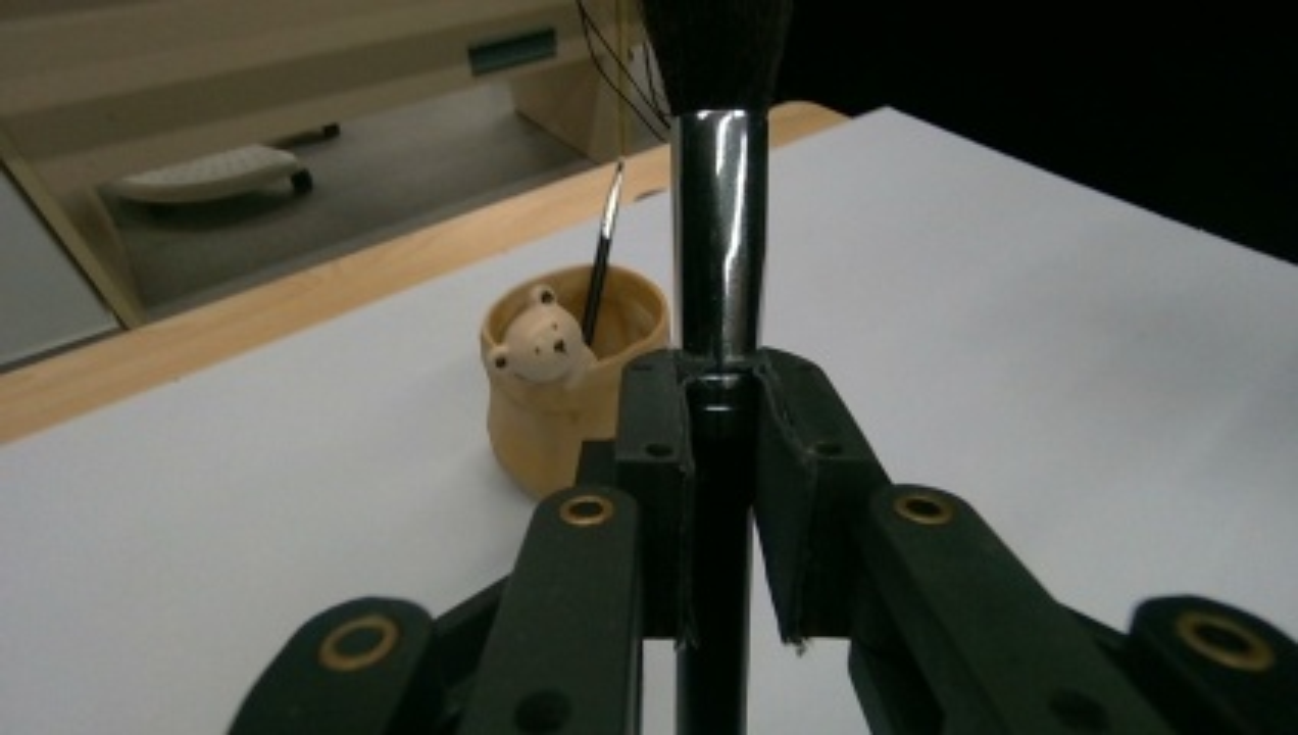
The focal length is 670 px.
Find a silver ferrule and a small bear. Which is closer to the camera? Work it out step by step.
Silver ferrule: at (717, 136), depth: about 7.9 cm
Small bear: at (543, 353), depth: about 22.8 cm
Comparison: 7.9 < 22.8
Answer: silver ferrule
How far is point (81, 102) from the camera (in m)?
1.071
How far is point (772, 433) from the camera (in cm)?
8.0
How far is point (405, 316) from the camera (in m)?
0.395
